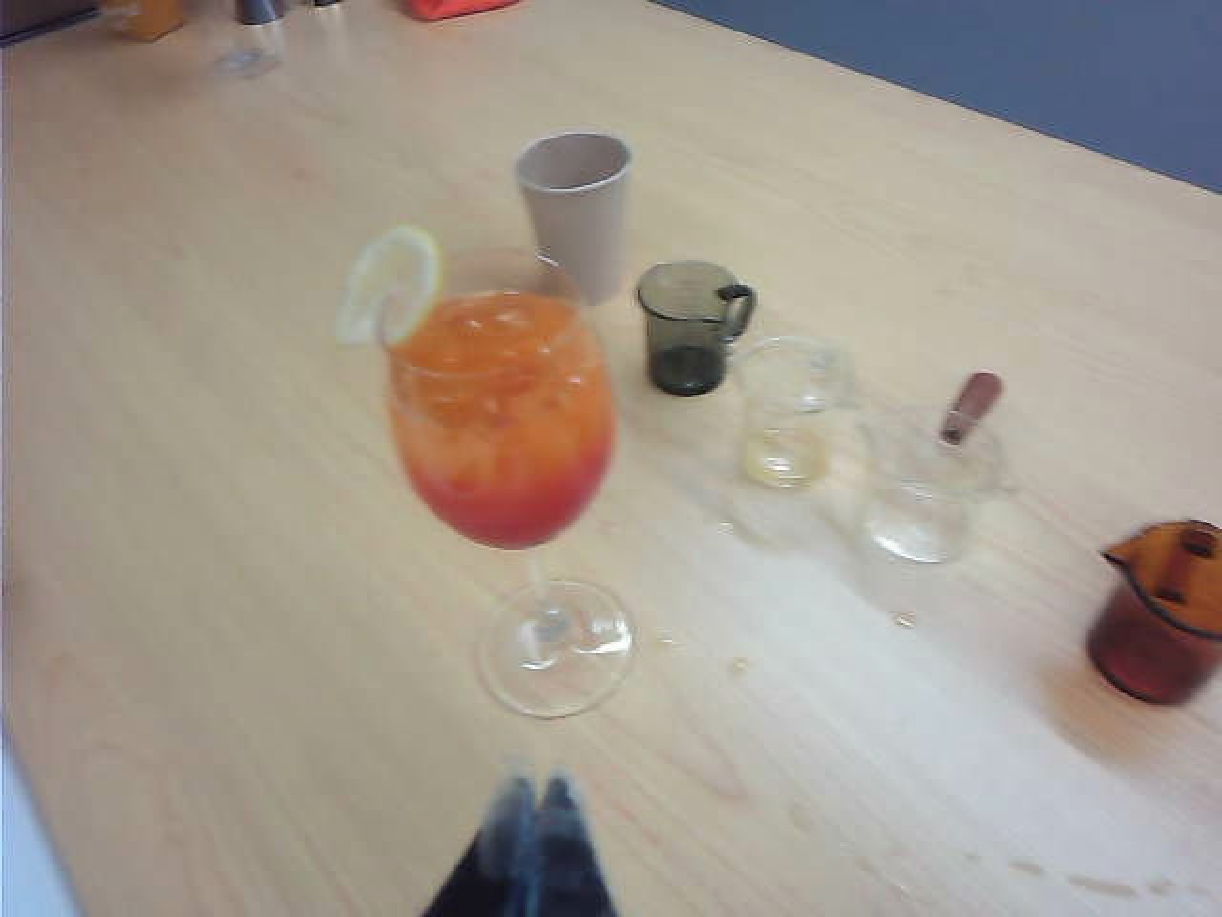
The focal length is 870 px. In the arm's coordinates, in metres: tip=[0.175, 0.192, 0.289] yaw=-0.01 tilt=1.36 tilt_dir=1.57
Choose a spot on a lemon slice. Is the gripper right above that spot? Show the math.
Lemon slice: pixel (396, 266)
Where the gripper would land: below the image
Gap right in the image ≈ -0.072 m
Gap up in the image ≈ 0.202 m
Image right, in the arm's axes = (cos(yaw), sin(yaw)) = (cos(-0.01), sin(-0.01)) = (1.000, -0.010)
Image up, in the arm's axes = (-sin(yaw), cos(yaw)) = (0.010, 1.000)
Move = gap right × image right + gap up × image up = -0.072 × (1.000, -0.010) + 0.202 × (0.010, 1.000) = (-0.070, 0.203) m
New position = tip + move = (0.175, 0.192) + (-0.070, 0.203) = (0.105, 0.395) m
Length of the move = √((-0.070)² + 0.203²) = 0.215 m
Lined up (within 0.02 m)? 0.215 ≥ 0.02, so no
